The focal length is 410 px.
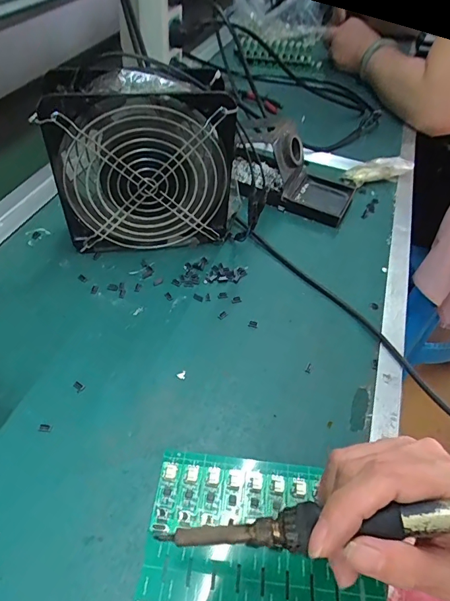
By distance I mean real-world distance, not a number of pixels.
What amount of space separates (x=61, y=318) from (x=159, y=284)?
9.0 cm

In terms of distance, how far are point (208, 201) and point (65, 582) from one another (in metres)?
0.302

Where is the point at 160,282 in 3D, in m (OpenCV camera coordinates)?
(-0.060, -0.016, 0.383)

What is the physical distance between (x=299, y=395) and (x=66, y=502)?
0.177m

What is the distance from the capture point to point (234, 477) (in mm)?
267

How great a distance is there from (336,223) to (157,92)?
23.5cm

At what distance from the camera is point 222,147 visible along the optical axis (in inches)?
13.76

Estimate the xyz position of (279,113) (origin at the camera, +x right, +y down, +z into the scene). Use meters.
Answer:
(0.084, -0.289, 0.631)

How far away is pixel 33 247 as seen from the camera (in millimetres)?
404

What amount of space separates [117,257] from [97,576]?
0.856 feet

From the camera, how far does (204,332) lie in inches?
13.78

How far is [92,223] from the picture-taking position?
1.228 feet

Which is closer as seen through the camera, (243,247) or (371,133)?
(243,247)

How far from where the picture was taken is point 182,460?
0.275 metres

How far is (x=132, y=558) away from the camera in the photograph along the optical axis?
238 mm

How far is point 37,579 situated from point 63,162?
0.286 m

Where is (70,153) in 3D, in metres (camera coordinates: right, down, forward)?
(-0.123, -0.117, 0.325)

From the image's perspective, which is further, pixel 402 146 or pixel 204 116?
pixel 402 146

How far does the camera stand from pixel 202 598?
0.226m

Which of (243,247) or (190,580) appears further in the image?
(243,247)

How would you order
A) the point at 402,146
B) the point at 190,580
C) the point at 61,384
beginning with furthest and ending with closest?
1. the point at 402,146
2. the point at 61,384
3. the point at 190,580

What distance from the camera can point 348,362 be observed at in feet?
1.113

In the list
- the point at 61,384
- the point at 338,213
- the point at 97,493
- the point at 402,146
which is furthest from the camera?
the point at 402,146
